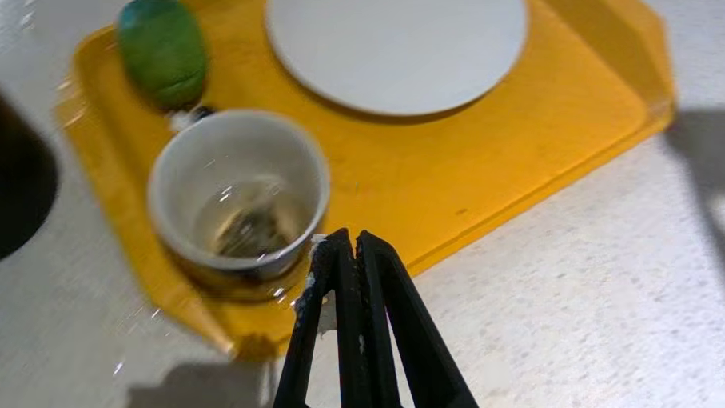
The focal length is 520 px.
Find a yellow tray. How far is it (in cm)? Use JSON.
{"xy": [441, 174], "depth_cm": 38.3}
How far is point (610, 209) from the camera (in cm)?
37.4
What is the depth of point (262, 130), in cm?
34.1
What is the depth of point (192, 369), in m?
0.334
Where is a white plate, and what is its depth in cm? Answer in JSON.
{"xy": [398, 44], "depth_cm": 42.6}
